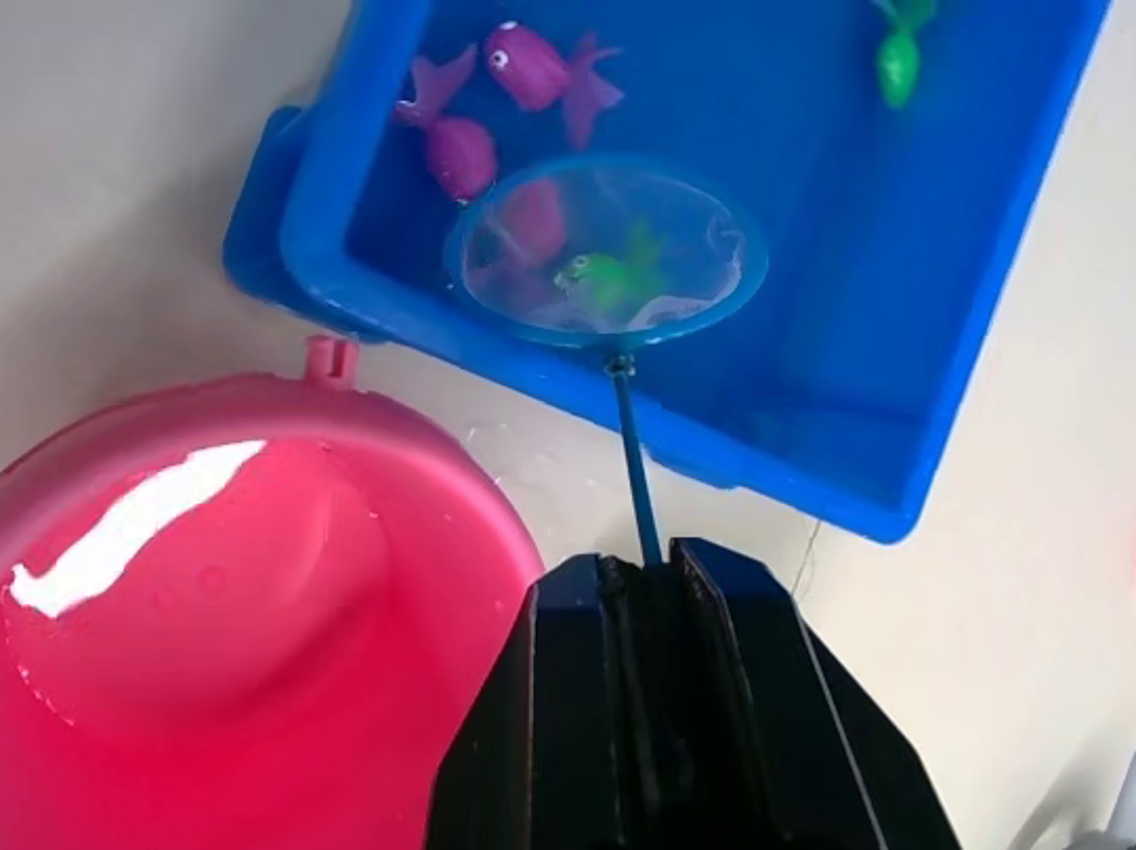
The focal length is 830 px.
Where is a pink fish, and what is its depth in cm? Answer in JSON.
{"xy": [460, 152], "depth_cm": 20.6}
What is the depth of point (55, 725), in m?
0.184
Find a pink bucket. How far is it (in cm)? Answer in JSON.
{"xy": [219, 620], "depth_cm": 20.6}
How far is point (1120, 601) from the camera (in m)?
0.485
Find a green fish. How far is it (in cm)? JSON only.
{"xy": [899, 68], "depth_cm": 27.1}
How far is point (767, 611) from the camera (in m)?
0.070
